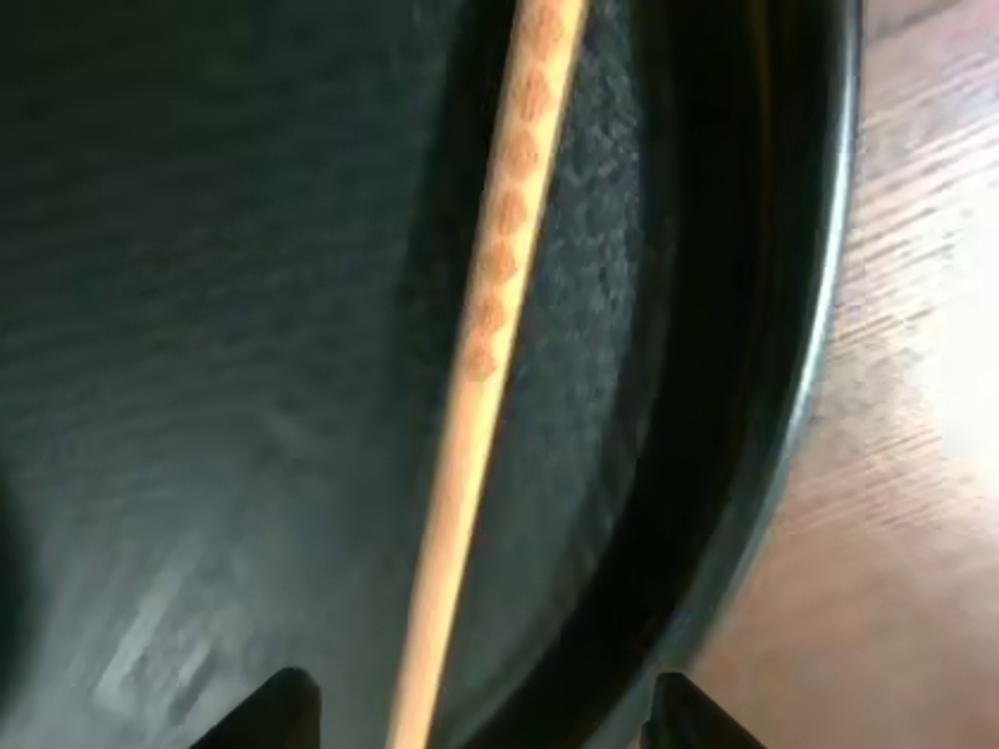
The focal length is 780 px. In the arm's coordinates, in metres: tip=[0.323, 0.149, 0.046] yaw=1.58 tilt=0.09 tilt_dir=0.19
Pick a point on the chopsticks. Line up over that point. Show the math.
Chopsticks: at (482, 358)
Where the gripper would land: (473, 483)
Error right in the image ≈ 0.001 m
Error up in the image ≈ 0.025 m
Image right, in the arm's axes = (cos(yaw), sin(yaw)) = (cos(1.58), sin(1.58)) = (-0.009, 1.000)
Image up, in the arm's axes = (-sin(yaw), cos(yaw)) = (-1.000, -0.009)
Move = error right × image right + error up × image up = 0.001 × (-0.009, 1.000) + 0.025 × (-1.000, -0.009) = (-0.025, 0.001) m
New position = tip + move = (0.323, 0.149) + (-0.025, 0.001) = (0.298, 0.150) m
Distance to move = √((-0.025)² + 0.001²) = 0.025 m
Lined up before the move (within 0.02 m)? 0.025 ≥ 0.02, so no
